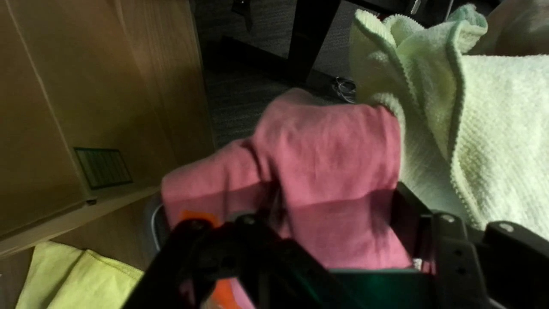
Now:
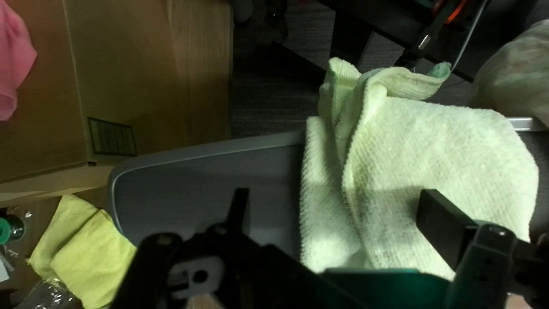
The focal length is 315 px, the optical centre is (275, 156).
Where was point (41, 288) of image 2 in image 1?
out of view
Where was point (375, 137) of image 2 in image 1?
[476, 110]
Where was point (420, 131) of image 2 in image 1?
[522, 92]
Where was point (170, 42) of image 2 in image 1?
[129, 48]
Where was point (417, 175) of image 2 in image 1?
[533, 142]
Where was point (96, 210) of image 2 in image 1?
[81, 252]
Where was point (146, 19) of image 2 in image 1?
[100, 25]
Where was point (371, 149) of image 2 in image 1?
[475, 125]
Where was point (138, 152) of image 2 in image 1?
[132, 179]
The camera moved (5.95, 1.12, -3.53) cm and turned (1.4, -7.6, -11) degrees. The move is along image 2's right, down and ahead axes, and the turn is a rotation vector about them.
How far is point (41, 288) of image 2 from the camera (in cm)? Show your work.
In image 1: out of view, so can't triangulate
Depth ≈ 53.8 cm
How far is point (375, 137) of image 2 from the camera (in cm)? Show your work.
In image 1: (476, 110)
Lens distortion: small
With the camera's turn undone = (476, 110) rotated by (-1.4, 7.6, 11) degrees = (545, 161)
Disparity in x = 545 − 375 = 170 px
Pixels from centre = 545 − 275 = 270 px
Depth = (focal length × move right − pixels from centre × move ahead) ÷ disparity = (315 × 5.95 − 270 × (-3.53)) ÷ 170 = (1874.25 − (-953.1)) ÷ 170 = 2827.35 ÷ 170 = 16.6 cm
